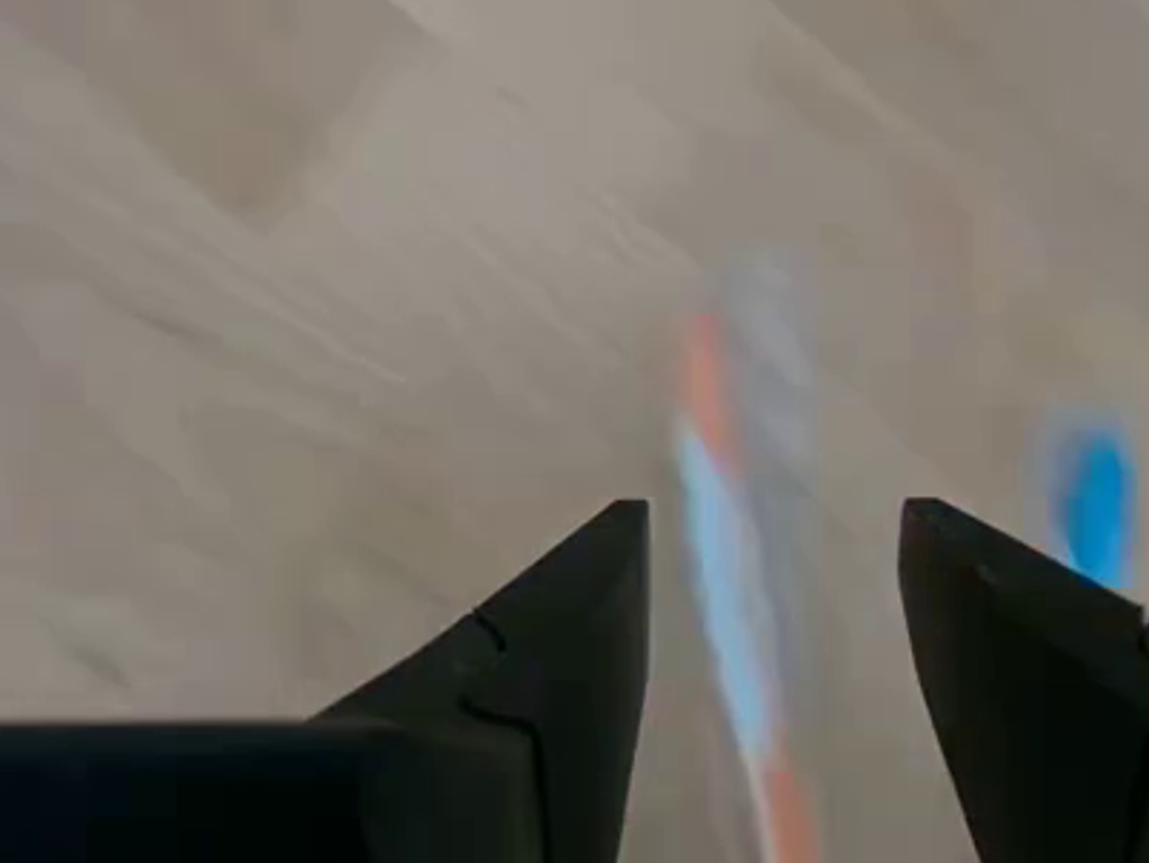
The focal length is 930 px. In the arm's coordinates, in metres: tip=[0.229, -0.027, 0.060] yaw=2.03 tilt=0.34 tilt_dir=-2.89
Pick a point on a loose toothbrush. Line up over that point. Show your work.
Loose toothbrush: at (724, 530)
Where the gripper would land: (713, 463)
Error right in the image ≈ 0.002 m
Error up in the image ≈ -0.013 m
Image right, in the arm's axes = (cos(yaw), sin(yaw)) = (cos(2.03), sin(2.03)) = (-0.443, 0.896)
Image up, in the arm's axes = (-sin(yaw), cos(yaw)) = (-0.896, -0.443)
Move = error right × image right + error up × image up = 0.002 × (-0.443, 0.896) + (-0.013) × (-0.896, -0.443) = (0.011, 0.008) m
Target = tip + move = (0.229, -0.027) + (0.011, 0.008) = (0.240, -0.019) m
Distance to move = √(0.011² + 0.008²) = 0.014 m
Lined up to begin with (within 0.02 m)? 0.014 < 0.02, so yes
